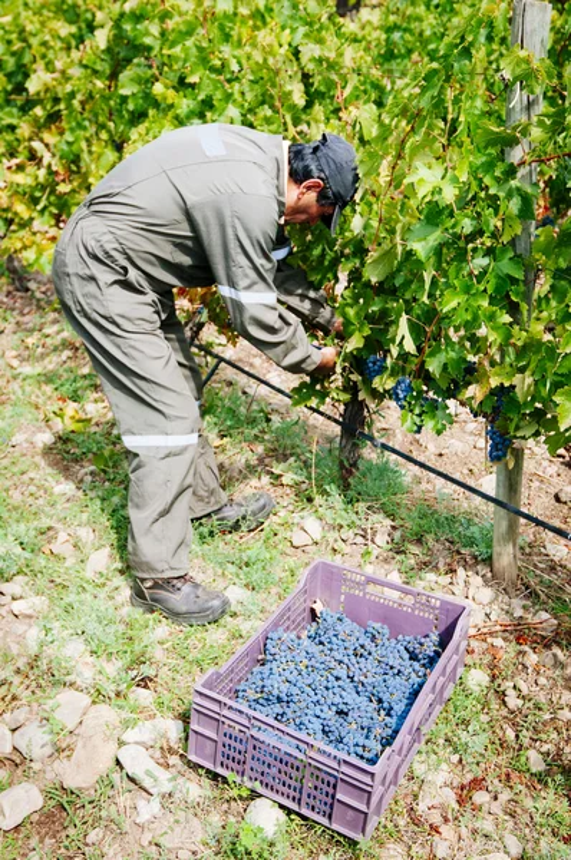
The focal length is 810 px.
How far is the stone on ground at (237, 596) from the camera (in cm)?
350.2
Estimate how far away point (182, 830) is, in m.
2.555
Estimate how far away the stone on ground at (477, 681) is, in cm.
308.8
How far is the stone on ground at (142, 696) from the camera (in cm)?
301.4
